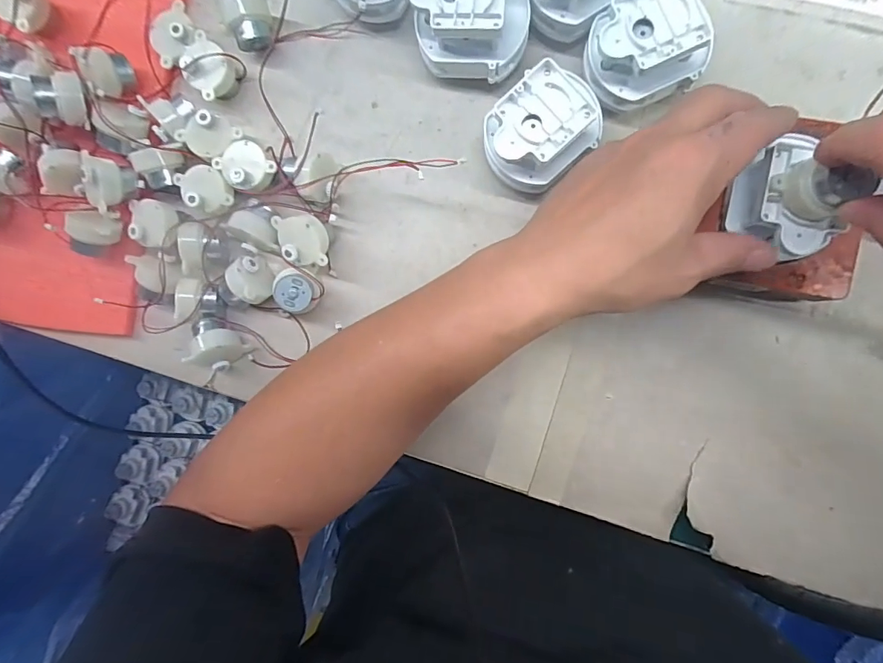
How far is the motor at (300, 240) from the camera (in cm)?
30.6
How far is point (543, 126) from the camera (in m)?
0.26
